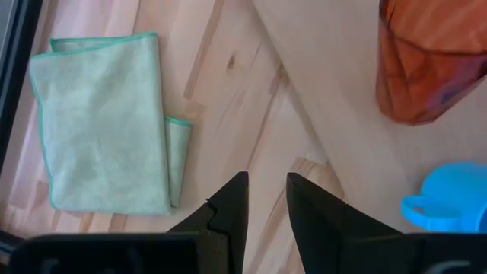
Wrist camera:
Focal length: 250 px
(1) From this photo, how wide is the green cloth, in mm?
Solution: 215
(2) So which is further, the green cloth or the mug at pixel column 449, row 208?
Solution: green cloth
